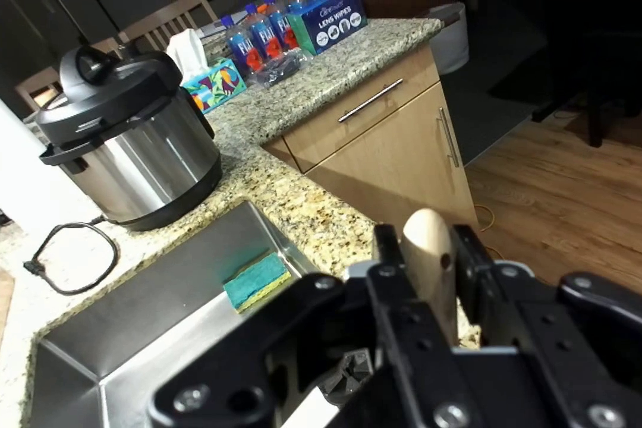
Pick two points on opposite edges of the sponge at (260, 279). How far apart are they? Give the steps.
Physical size ≈ 11.3 cm
Edge pixels: (229, 300), (283, 264)
Apparent size = √((283 - 229)² + (300 - 264)²) = 65 px
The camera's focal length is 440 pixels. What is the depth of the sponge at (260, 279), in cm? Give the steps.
Depth = focal length · physical size / apparent size = 440 · 11.3 / 65 = 76.5 cm
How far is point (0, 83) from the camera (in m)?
3.27
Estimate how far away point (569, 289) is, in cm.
11.8
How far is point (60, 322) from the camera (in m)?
0.69
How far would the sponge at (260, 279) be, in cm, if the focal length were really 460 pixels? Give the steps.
Depth = focal length · physical size / apparent size = 460 · 11.3 / 65 = 80.0 cm
